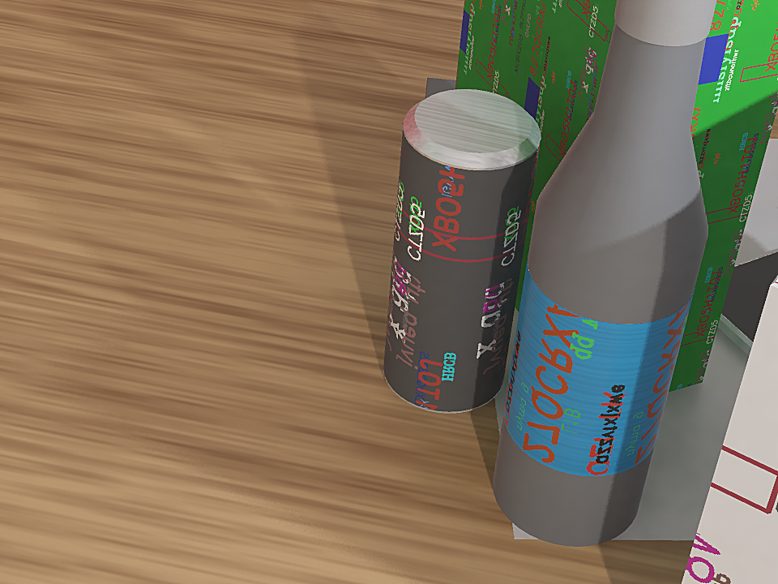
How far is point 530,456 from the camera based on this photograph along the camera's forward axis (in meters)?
0.541

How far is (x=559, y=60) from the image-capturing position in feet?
1.912

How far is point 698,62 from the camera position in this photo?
17.63 inches

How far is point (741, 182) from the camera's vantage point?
0.566 meters

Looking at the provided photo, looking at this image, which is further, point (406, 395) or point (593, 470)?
point (406, 395)

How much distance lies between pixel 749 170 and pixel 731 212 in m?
0.020

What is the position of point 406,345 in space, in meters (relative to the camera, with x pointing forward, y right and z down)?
(0.594, 0.007, 0.022)

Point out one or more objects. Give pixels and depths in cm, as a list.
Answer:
- bottle (608, 288): 47.9 cm

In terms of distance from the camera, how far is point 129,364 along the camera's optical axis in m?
0.626

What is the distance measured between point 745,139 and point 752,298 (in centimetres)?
14.3

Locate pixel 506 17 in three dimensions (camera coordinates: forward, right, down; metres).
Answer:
(0.616, 0.051, -0.118)

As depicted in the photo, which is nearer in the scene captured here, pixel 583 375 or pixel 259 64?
pixel 583 375

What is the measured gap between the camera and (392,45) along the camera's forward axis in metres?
0.856

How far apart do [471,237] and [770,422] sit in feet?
0.545

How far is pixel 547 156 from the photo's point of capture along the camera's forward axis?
0.610m

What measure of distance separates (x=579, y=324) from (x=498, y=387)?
0.426 ft

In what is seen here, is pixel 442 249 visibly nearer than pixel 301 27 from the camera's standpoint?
Yes

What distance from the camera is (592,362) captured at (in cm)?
50.0
